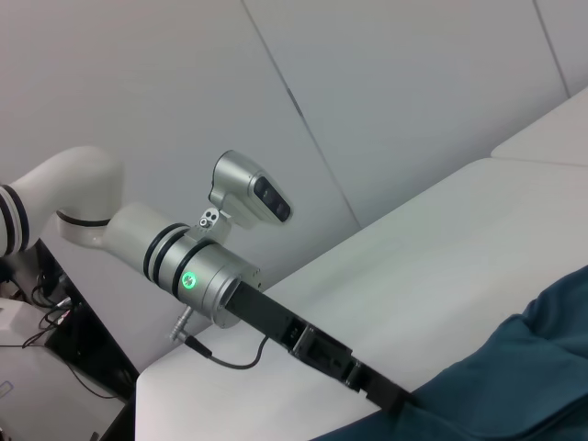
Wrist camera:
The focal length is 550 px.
[request] How far away from the viewer does point x=457, y=295 sit?
[reply] 57.6 cm
[request] Point x=479, y=213 is it farther from camera than point x=280, y=30?
[reply] No
[request] Please report the distance between the lens and point x=248, y=406.
[reply] 60.2 cm
[request] Distance between point x=479, y=213 and point x=280, y=30 please
[reply] 39.8 cm
[request] Point x=360, y=231 closer than point x=486, y=208?
[reply] No
[request] i need the depth for point x=394, y=133
[reply] 93.2 cm
[request] What is the direct line distance between point x=394, y=133 and point x=360, y=231?
[reply] 17.9 cm
